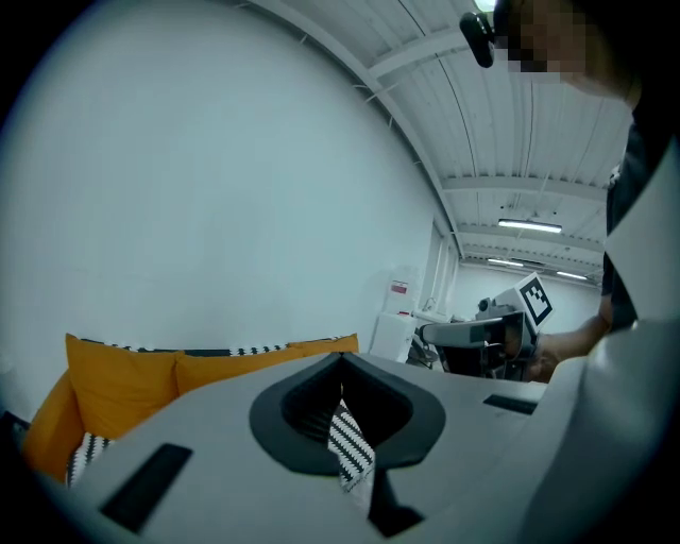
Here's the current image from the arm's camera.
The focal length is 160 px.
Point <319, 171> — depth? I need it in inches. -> Approximately 34.5in.
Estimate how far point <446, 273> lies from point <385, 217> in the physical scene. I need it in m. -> That's roughly 3.981m.
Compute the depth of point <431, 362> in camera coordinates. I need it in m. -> Maybe 1.534m.
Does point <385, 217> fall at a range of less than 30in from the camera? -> no
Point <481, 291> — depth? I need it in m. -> Point <481, 291> sits about 4.492m away.
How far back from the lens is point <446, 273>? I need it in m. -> Point <446, 273> sits about 4.222m away.
